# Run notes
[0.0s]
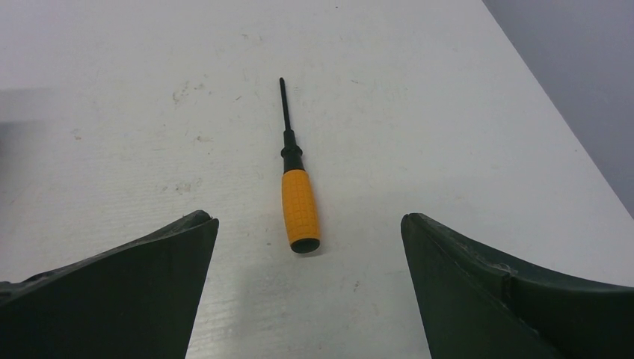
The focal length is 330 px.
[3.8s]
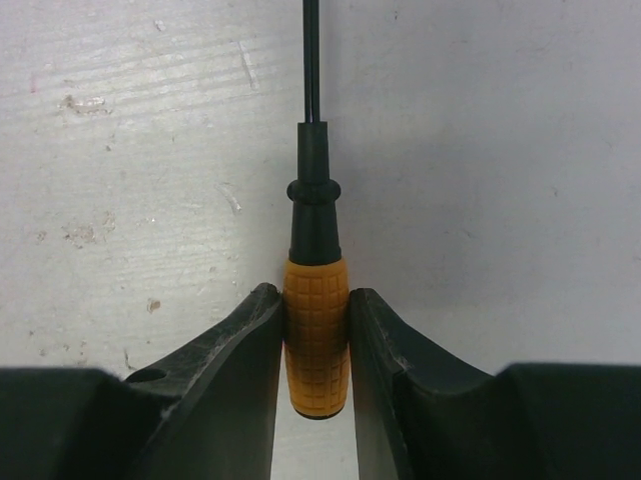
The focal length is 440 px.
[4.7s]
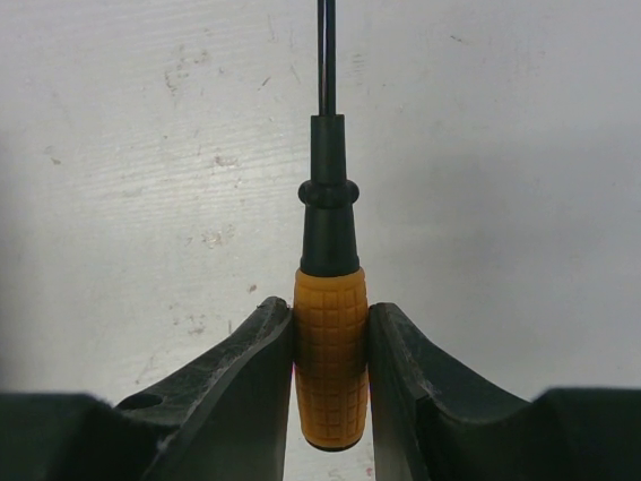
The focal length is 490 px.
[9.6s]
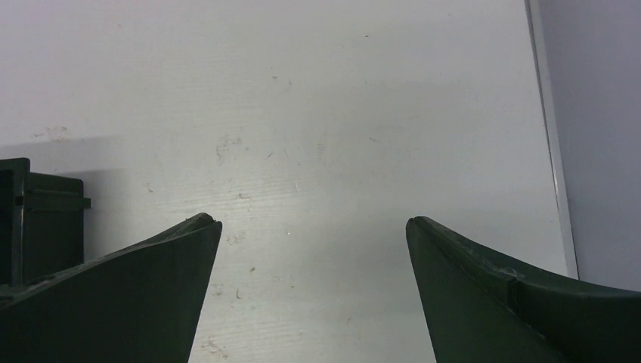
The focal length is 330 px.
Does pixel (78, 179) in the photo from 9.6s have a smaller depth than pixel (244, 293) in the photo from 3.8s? no
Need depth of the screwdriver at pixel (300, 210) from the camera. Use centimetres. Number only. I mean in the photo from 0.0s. 20.6
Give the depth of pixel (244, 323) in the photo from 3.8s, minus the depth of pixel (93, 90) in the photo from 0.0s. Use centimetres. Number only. -17.0
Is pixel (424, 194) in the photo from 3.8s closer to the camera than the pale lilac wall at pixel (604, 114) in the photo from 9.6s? yes
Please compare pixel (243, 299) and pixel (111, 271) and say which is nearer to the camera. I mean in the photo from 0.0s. pixel (111, 271)
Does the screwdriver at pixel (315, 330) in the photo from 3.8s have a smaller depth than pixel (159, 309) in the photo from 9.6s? no
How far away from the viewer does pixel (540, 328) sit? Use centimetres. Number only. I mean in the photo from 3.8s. 17.0
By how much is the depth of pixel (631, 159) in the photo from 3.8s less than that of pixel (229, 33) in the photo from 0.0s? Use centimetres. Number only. 17.3
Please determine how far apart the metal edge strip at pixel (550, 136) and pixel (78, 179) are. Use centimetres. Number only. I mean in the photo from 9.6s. 48.9
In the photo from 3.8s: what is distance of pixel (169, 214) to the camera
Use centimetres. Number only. 15.0
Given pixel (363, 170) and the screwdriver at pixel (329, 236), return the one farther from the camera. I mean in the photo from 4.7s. pixel (363, 170)
